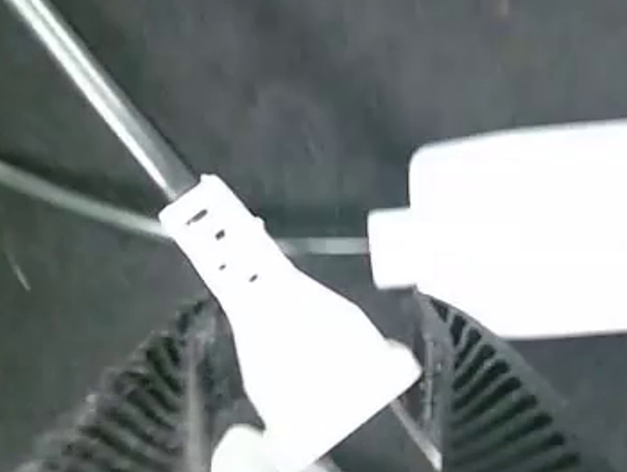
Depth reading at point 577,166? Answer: It's roughly 12.0 centimeters from the lens.
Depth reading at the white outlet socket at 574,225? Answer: It's roughly 12.3 centimeters from the lens.
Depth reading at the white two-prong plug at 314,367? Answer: It's roughly 12.2 centimeters from the lens.
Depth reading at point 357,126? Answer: It's roughly 14.0 centimeters from the lens.
